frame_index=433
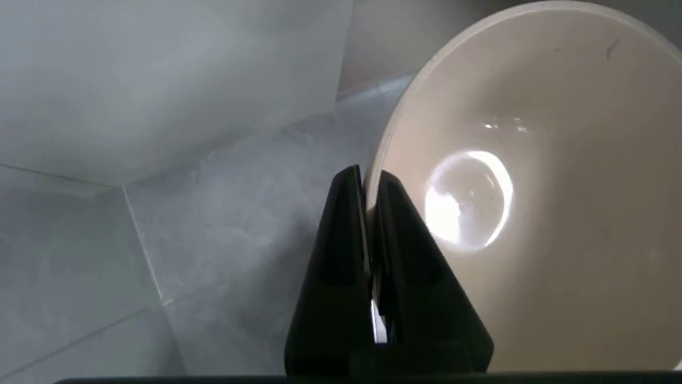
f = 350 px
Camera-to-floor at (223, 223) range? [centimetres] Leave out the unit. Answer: 68.0
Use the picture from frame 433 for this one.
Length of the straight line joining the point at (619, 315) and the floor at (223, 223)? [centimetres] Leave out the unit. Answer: 64.0
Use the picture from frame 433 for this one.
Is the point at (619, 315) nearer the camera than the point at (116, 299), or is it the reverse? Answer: point at (619, 315)
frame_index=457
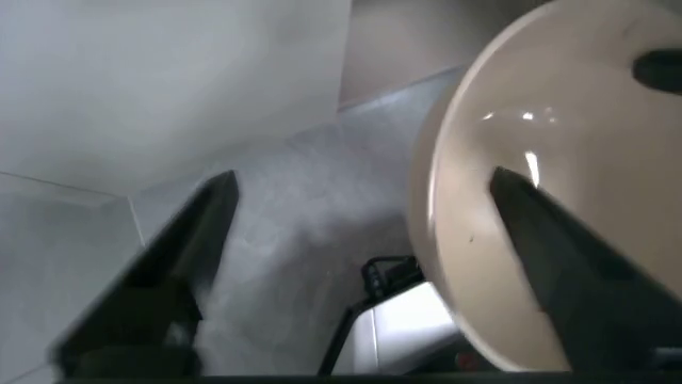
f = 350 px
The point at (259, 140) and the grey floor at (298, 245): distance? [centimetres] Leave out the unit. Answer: 22.9
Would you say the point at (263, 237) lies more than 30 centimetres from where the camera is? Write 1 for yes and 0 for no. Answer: 1
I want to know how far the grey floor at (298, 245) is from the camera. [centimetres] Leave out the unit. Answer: 69.7
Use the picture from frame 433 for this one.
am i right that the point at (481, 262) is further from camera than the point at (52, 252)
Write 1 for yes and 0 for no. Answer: 0
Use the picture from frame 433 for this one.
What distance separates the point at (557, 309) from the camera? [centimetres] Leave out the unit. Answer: 15.4
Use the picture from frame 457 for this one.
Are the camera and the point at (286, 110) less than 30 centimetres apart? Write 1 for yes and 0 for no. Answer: 0
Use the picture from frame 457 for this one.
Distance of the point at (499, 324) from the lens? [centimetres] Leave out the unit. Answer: 15.1
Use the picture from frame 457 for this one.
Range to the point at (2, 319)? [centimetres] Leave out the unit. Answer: 34.9
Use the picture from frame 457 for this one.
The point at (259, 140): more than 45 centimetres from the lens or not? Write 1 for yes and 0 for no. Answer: 1
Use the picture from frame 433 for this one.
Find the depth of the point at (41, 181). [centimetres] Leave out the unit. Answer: 41.8
